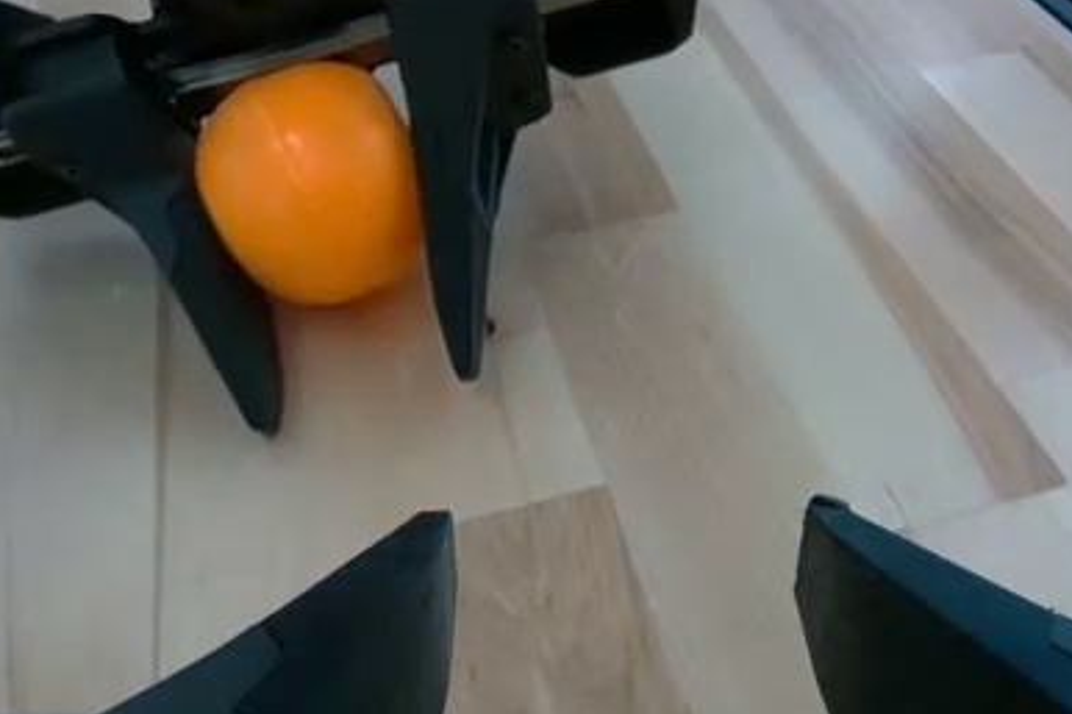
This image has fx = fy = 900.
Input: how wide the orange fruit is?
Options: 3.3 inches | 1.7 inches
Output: 1.7 inches
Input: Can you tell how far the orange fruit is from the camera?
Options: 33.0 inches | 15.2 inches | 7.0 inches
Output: 7.0 inches
